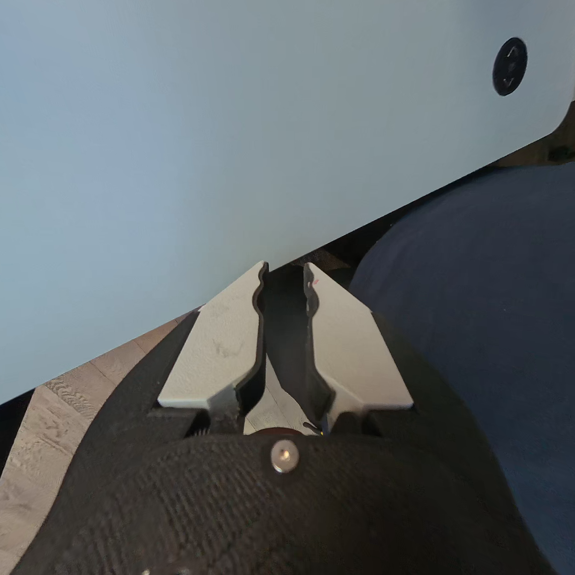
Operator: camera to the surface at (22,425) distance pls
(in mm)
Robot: Relative to the camera, the surface at (22,425) sits at a depth of 887 mm.
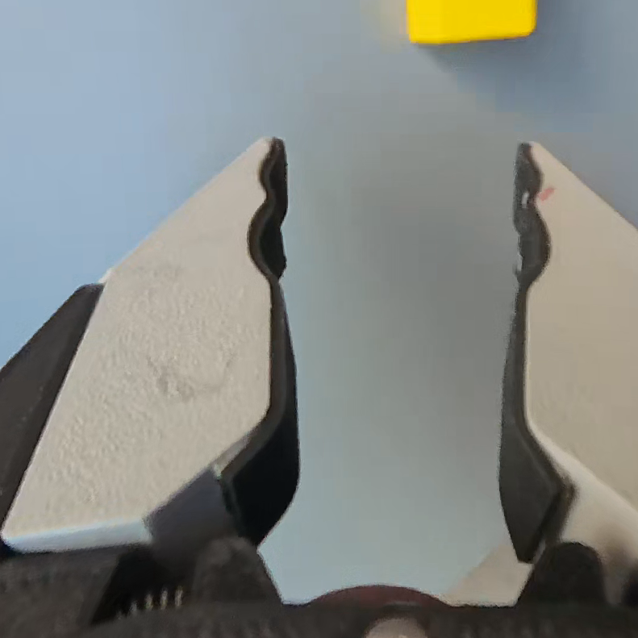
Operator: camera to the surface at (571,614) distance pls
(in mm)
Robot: Relative to the camera, the surface at (571,614) sits at a depth of 55 mm.
